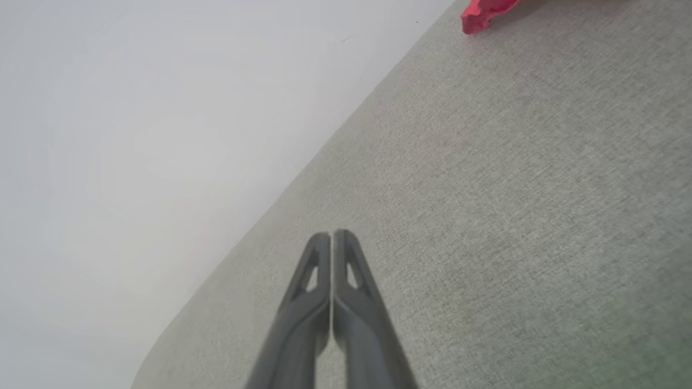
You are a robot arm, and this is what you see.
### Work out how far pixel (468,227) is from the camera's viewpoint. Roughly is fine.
about 19 cm

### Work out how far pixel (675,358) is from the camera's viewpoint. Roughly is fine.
about 12 cm

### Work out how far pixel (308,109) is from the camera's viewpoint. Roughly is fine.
about 58 cm

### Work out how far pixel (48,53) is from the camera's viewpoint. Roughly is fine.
about 44 cm

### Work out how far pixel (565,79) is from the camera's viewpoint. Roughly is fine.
about 19 cm

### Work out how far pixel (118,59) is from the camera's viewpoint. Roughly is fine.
about 45 cm

